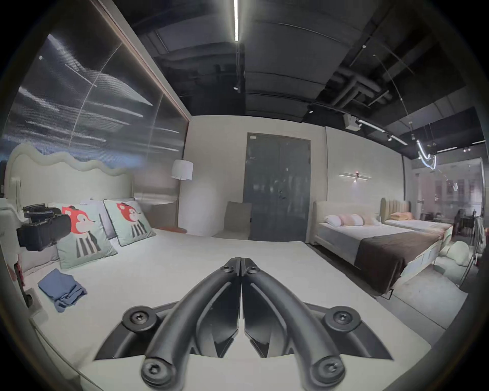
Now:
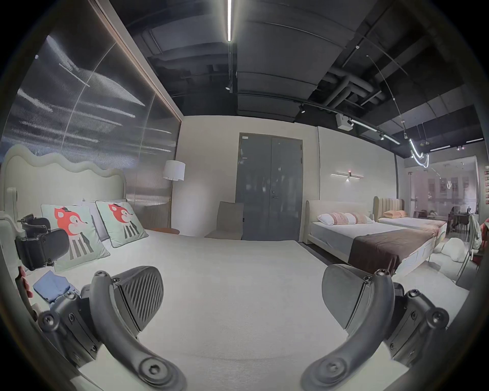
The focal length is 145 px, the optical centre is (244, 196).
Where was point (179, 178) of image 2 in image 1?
[187, 177]
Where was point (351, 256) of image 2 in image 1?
[357, 258]
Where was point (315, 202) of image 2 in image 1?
[323, 203]
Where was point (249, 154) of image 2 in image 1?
[257, 154]
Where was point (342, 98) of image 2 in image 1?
[350, 98]
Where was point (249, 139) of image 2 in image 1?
[257, 139]
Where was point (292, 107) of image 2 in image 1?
[300, 107]
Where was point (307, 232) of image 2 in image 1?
[314, 233]
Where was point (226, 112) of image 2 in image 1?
[234, 112]
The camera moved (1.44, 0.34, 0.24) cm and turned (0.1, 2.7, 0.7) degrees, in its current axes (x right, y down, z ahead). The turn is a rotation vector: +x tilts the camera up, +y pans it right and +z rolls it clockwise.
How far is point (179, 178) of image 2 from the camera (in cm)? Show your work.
Match in image 1: (187, 177)
Lens distortion: too large to triangulate
Depth ≈ 222.4 cm
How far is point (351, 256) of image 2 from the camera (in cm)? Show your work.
Match in image 1: (357, 258)
Lens distortion: too large to triangulate
Depth ≈ 142.1 cm
